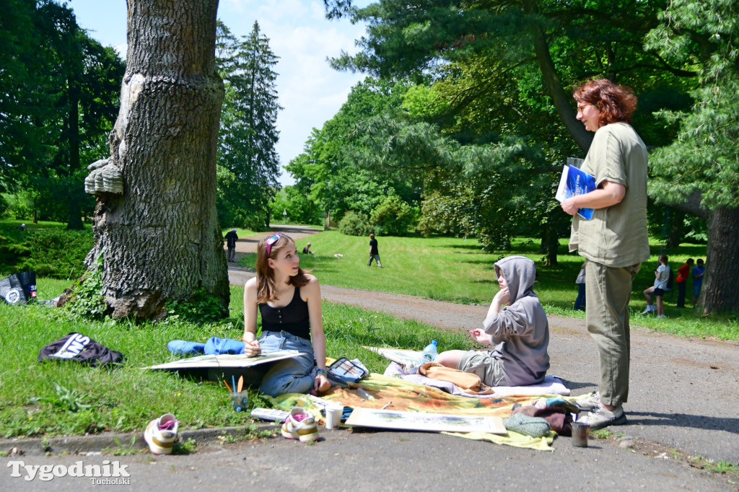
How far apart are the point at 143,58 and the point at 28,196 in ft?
154

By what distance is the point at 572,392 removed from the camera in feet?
19.0

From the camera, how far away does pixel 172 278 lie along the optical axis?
717 centimetres

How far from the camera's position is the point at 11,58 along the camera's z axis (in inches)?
879

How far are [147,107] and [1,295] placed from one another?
13.3ft

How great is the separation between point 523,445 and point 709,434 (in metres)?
1.67

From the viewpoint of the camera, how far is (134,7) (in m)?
7.13

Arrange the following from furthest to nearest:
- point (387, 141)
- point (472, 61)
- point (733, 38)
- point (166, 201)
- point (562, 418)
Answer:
point (472, 61)
point (387, 141)
point (733, 38)
point (166, 201)
point (562, 418)

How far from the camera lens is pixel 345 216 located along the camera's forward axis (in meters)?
61.0

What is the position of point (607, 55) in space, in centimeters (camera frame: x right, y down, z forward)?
(837, -672, 2061)

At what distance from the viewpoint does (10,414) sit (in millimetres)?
3965

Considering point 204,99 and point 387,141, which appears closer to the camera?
point 204,99

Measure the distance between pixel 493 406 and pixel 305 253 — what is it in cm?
2959

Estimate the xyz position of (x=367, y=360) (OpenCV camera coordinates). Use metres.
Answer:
(-0.02, 1.28, 6.56)

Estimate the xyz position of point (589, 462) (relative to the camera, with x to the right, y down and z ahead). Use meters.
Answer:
(1.42, 1.40, 3.77)

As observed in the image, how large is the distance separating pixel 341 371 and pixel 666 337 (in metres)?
8.00

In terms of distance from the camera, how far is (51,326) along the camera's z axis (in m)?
6.45

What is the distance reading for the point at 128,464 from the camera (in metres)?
3.54

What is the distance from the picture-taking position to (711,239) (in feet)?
47.6

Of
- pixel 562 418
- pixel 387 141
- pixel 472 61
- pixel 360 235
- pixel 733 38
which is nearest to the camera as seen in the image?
pixel 562 418

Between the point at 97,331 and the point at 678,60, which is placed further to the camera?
the point at 678,60

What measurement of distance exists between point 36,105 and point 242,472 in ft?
88.8

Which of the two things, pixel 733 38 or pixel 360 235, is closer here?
pixel 733 38
